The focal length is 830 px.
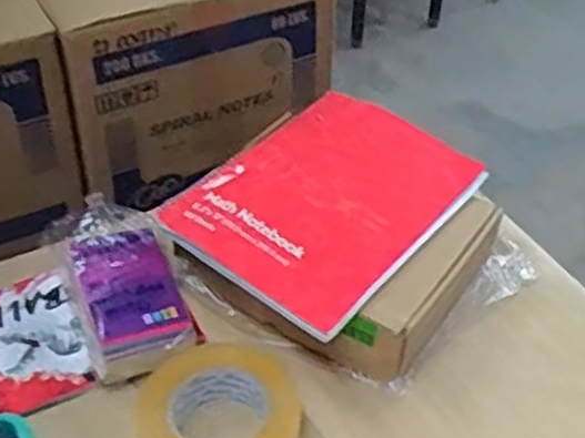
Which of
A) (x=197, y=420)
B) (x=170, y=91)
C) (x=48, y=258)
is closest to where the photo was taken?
(x=197, y=420)

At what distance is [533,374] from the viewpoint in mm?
806

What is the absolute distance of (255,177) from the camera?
0.887m

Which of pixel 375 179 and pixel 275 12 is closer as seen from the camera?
pixel 375 179

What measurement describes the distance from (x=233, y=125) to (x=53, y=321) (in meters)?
0.404

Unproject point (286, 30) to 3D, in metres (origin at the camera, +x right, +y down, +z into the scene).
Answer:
(-0.006, -0.246, 1.082)

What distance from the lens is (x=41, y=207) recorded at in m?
1.066

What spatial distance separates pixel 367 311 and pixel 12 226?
518mm

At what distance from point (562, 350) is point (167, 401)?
0.395 metres

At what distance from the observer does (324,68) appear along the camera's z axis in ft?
3.836

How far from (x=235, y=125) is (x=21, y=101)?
0.976 ft

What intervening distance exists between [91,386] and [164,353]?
76 millimetres

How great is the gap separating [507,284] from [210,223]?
0.322m

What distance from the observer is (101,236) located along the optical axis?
2.778 feet

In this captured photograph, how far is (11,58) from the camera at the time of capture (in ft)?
2.940

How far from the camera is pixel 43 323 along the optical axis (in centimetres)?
84.9

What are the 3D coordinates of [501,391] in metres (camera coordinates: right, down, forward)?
(0.200, 0.165, 0.787)

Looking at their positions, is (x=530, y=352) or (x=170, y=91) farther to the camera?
(x=170, y=91)

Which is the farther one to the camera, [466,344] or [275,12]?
[275,12]

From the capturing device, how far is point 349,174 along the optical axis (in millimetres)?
873

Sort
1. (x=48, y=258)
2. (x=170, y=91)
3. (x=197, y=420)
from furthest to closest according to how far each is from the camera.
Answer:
(x=170, y=91) → (x=48, y=258) → (x=197, y=420)

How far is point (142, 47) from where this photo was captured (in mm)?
977

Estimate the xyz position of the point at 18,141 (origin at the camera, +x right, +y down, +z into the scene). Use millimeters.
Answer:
(-316, -91, 990)
